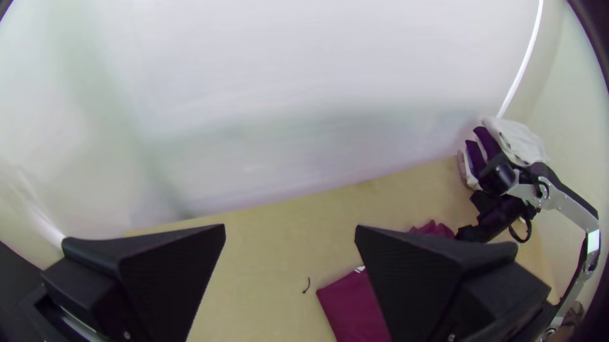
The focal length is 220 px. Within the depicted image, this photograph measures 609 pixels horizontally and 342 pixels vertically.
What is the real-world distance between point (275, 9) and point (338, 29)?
117 mm

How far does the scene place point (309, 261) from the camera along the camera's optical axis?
38.6 cm

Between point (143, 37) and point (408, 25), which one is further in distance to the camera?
point (408, 25)

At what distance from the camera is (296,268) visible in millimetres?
378

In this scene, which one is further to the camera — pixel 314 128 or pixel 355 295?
pixel 314 128

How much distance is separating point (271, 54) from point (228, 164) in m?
0.254

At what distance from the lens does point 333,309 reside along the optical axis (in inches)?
12.47

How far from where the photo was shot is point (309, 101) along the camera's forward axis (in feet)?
1.345

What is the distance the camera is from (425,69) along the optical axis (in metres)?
0.410

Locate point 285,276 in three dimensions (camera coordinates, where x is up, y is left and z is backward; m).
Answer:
(-0.184, 0.006, -0.369)

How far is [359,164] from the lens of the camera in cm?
59.3

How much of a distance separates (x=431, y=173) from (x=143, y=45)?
0.697m

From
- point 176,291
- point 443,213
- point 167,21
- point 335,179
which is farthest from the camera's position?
point 335,179

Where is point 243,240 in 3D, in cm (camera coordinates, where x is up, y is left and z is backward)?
(-12.9, 9.1, -41.2)

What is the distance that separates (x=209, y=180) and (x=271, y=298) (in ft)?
0.968

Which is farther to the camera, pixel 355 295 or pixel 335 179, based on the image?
pixel 335 179

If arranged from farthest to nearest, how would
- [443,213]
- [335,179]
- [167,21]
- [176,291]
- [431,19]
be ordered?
[335,179], [443,213], [431,19], [167,21], [176,291]

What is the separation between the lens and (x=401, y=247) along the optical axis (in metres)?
0.065

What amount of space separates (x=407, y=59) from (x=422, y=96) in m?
0.137

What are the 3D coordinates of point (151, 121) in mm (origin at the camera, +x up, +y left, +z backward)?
(97, 248, -328)

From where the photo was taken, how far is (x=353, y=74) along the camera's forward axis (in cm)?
38.7

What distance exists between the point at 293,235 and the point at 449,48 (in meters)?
0.590

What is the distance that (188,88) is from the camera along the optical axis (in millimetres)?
314
